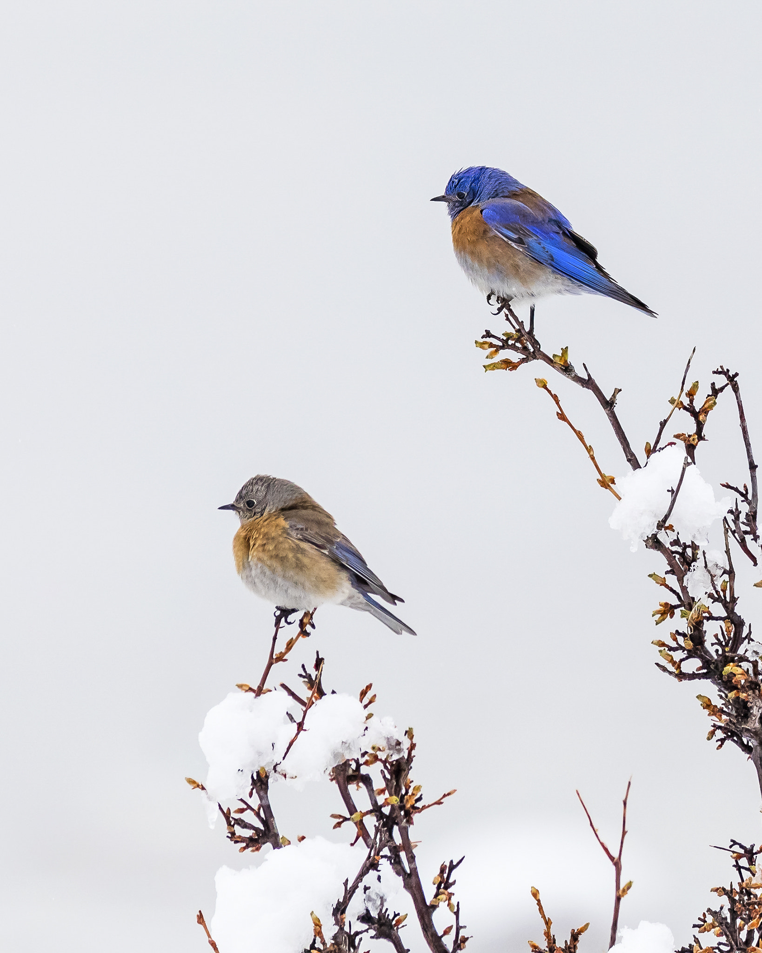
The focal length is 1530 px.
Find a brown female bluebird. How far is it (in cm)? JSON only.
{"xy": [302, 553], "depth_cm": 98.9}
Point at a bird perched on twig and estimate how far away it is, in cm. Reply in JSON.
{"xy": [521, 242], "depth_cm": 103.6}
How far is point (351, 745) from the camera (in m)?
0.705
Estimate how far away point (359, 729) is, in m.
0.706
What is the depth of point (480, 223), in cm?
106.3
